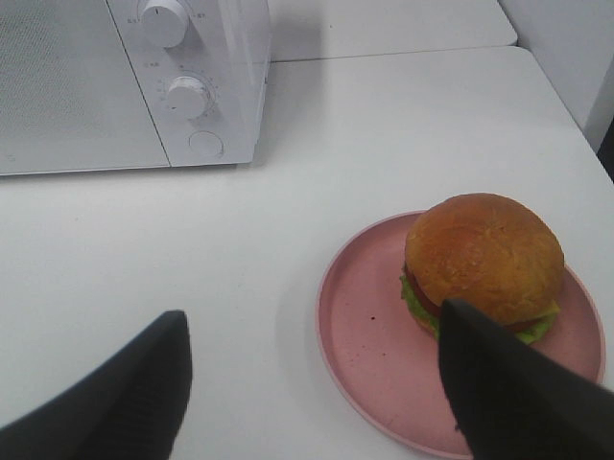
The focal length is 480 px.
> The burger near (484, 253), the round pink plate near (369, 327): which is nearer to the fingertips?
The burger
